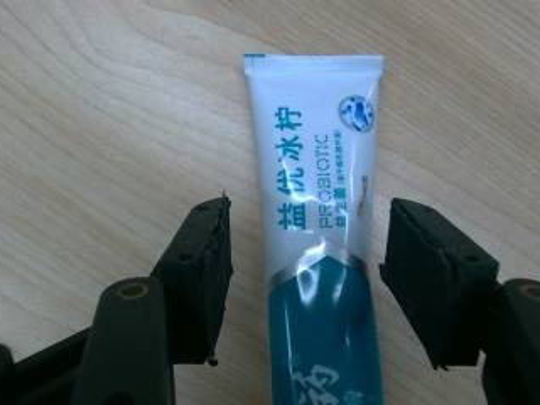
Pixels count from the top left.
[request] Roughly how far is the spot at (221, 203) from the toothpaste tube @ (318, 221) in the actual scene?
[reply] Straight line: 29 millimeters.
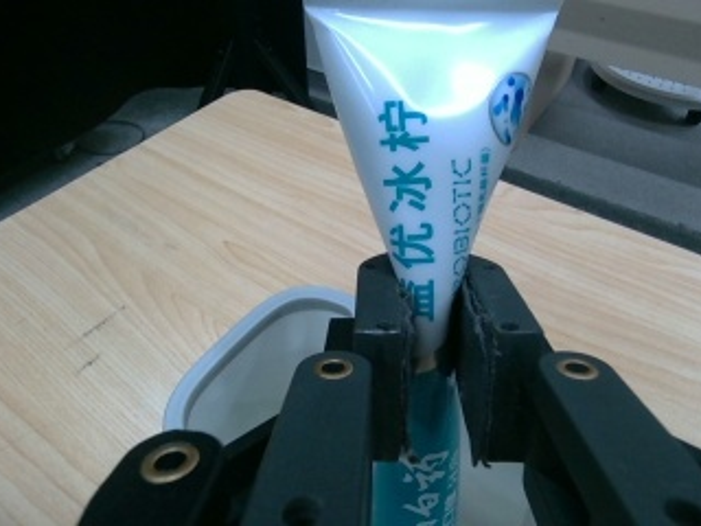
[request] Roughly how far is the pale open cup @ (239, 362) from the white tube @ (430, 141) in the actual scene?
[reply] Straight line: 126 millimeters.
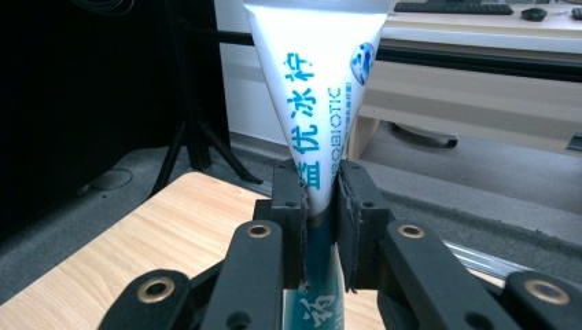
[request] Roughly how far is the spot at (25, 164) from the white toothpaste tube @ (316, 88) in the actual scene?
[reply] Straight line: 1438 millimeters.
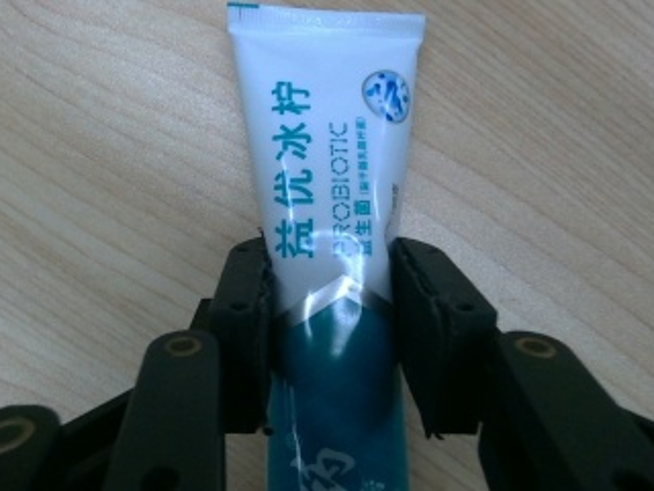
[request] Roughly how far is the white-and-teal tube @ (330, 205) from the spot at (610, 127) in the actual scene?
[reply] Straight line: 84 millimeters.
